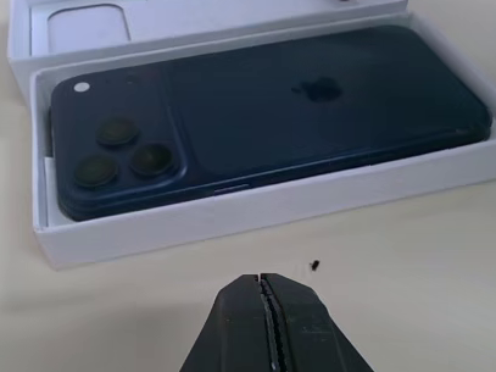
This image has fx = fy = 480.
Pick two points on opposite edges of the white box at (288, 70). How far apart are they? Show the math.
True size ≈ 17.5 cm
Edges: (31, 118), (446, 42)
Size in the image = √((446 − 31)² + (118 − 42)²) = 422 px
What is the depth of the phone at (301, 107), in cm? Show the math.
True size ≈ 15.6 cm
Edges: (53, 152), (457, 79)
Size in the image = √((457 − 53)² + (152 − 79)²) = 411 px
Depth = focal length × true size / size in the image = 480 × 15.6 / 411 = 18.2 cm
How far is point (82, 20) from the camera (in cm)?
25.6
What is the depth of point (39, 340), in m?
0.141
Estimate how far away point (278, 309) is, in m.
0.076
